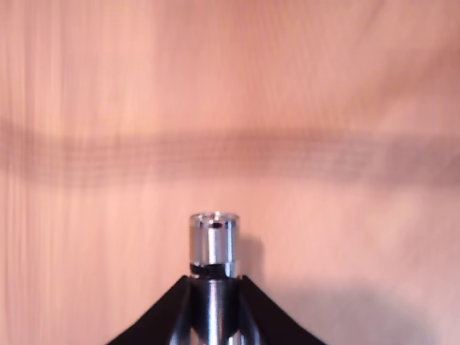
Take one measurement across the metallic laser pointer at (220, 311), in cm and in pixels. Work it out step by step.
Real size ≈ 1.3 cm
Edge pixels: (192, 311), (237, 311)
Apparent size = 237 - 192 = 45 px
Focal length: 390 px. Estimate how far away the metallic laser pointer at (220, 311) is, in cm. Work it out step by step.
Distance from the camera = focal length * real size / apparent size = 390 * 1.3 / 45 = 11.3 cm
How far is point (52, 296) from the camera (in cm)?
17.4
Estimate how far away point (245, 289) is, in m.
0.12
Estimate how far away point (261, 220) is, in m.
0.18
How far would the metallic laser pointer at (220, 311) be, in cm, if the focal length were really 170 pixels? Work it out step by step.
Distance from the camera = focal length * real size / apparent size = 170 * 1.3 / 45 = 4.9 cm
